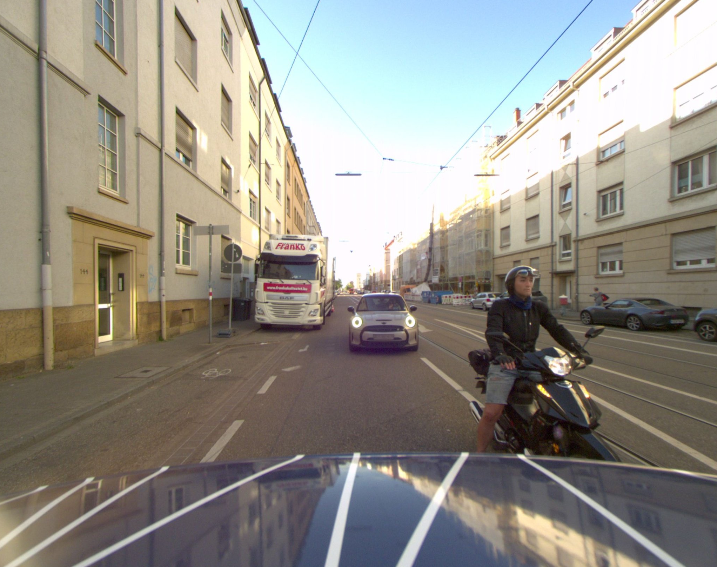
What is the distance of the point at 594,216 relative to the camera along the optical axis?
62.1ft

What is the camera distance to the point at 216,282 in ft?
43.5

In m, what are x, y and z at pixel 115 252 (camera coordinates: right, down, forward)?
(-5.60, -0.71, 7.36)

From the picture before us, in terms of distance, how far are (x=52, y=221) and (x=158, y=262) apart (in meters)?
3.18

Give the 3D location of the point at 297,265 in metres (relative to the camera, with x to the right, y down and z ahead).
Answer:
(-2.22, -0.61, 11.64)

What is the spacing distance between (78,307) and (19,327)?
4.02 ft

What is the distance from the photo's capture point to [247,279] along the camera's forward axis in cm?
1882

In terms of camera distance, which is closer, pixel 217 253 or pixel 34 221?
pixel 34 221

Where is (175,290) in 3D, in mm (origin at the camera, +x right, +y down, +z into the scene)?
(-5741, 247, 10012)

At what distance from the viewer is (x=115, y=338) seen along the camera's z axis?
25.4 feet

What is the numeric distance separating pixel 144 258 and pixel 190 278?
252 centimetres

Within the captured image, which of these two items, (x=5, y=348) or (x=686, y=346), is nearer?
(x=5, y=348)

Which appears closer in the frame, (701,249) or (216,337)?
(216,337)

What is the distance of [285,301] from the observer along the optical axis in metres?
11.4

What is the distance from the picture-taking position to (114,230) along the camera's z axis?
23.5 feet

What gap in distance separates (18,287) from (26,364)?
126cm

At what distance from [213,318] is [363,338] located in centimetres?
816

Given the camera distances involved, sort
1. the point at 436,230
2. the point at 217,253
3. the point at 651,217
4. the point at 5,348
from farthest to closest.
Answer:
the point at 436,230 > the point at 651,217 > the point at 217,253 > the point at 5,348

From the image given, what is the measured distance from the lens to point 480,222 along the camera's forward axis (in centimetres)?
3268

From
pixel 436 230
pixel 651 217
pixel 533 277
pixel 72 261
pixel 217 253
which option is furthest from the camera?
pixel 436 230

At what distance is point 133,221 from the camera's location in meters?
8.11

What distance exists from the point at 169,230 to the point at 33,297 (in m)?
4.71

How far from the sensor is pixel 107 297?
772cm
